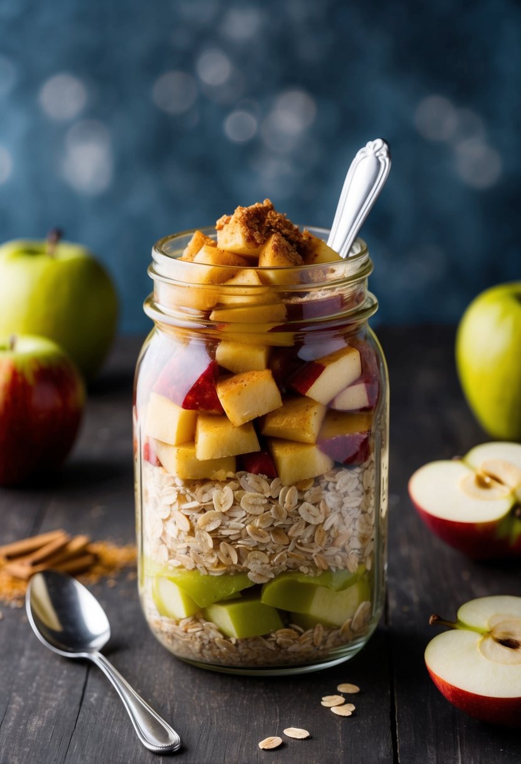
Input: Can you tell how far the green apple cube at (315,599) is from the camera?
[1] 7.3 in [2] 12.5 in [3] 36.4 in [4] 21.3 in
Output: [4] 21.3 in
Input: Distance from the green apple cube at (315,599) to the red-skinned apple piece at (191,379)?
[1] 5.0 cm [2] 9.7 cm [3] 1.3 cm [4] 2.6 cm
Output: [2] 9.7 cm
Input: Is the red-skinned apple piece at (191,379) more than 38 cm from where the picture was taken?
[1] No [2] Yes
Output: [2] Yes
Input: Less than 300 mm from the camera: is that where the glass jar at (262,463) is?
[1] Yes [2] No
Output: [2] No
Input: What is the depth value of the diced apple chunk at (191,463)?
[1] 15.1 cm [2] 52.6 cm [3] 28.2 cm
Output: [2] 52.6 cm
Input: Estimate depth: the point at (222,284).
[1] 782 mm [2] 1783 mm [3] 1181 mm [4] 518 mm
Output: [4] 518 mm
